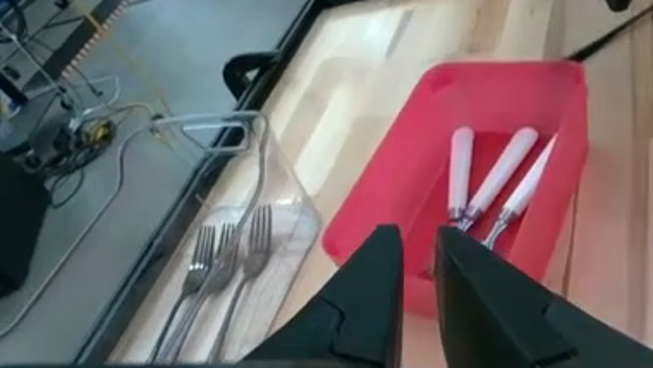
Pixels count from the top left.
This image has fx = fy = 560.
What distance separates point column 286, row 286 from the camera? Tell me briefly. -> That's 444 millimeters.
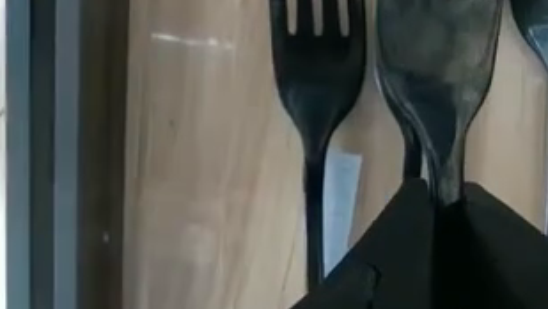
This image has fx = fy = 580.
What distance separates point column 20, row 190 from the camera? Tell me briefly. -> That's 158 millimeters.
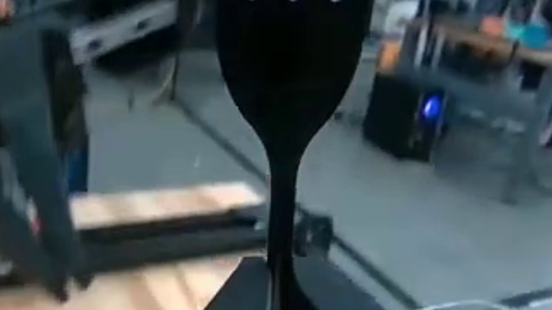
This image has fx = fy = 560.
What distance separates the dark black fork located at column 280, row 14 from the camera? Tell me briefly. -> That's 98 millimeters.
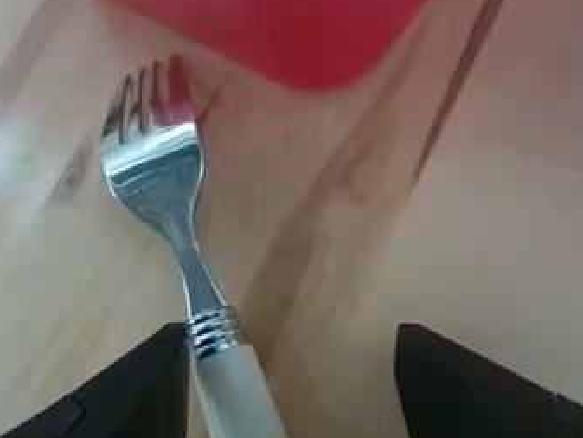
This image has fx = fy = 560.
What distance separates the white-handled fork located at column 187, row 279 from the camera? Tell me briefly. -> That's 123 millimeters.
